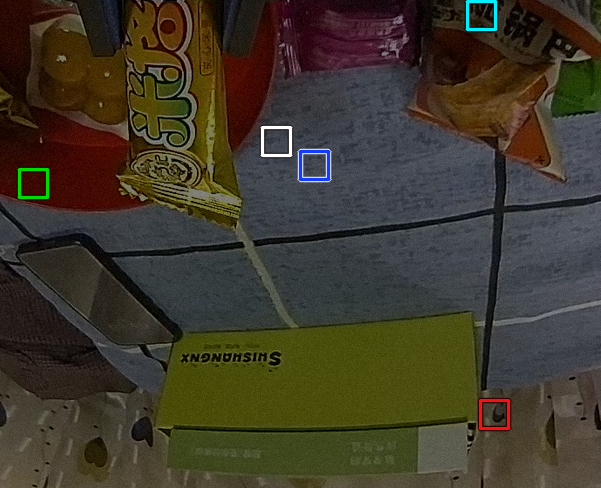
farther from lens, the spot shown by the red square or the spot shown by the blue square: the spot shown by the red square
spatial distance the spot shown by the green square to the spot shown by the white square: 5.3 in
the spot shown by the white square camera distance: 11.3 in
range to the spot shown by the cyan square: 7.3 in
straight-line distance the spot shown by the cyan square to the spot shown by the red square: 25.2 in
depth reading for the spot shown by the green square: 10.3 in
